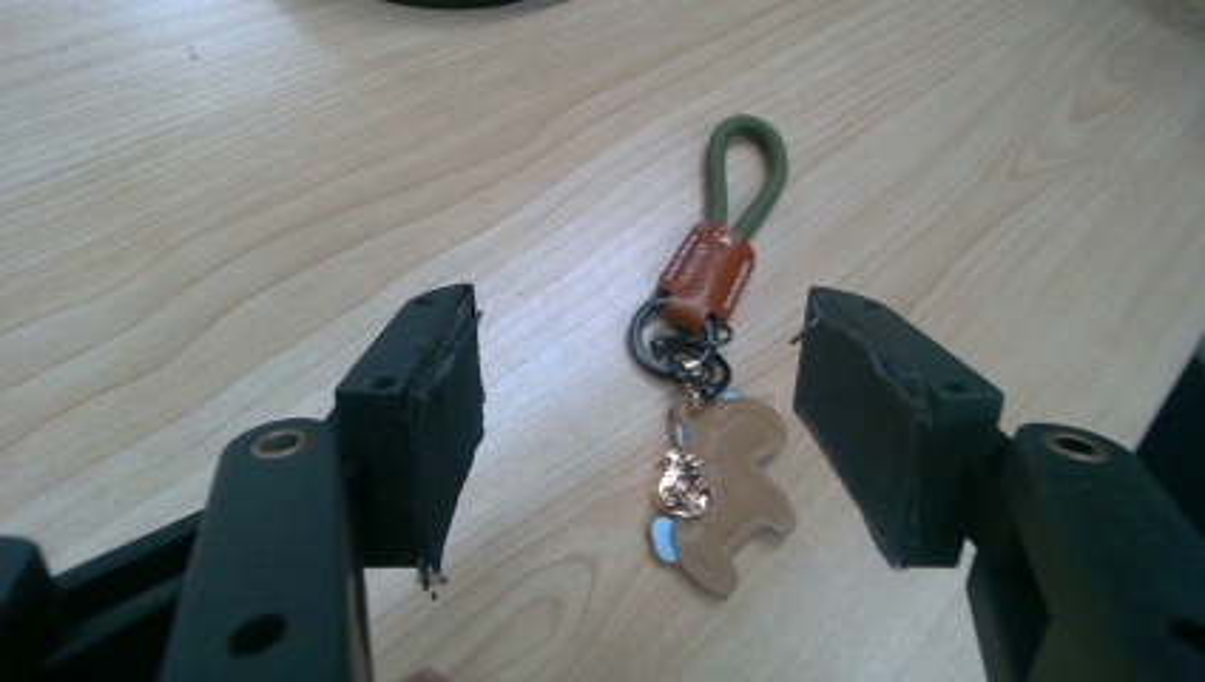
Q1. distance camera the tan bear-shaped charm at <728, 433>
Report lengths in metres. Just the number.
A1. 0.182

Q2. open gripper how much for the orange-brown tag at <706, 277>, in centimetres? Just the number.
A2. 2.4

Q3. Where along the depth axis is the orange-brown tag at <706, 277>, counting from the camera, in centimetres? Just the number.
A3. 19.7

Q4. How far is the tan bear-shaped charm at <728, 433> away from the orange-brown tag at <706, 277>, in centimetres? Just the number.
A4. 5.0

